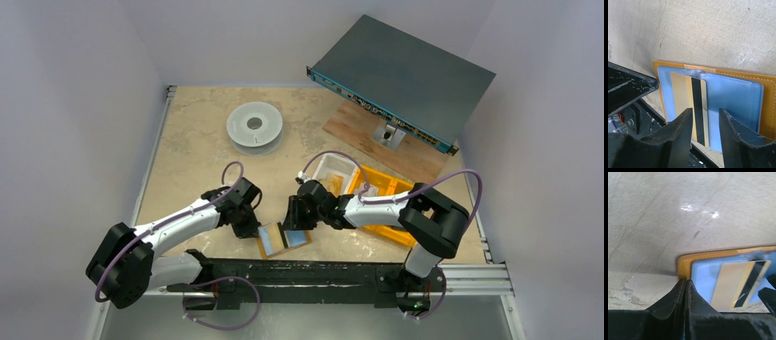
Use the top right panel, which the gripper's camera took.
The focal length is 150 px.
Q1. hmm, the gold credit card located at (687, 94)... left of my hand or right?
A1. Easy: left.

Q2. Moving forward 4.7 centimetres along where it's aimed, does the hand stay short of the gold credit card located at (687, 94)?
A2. no

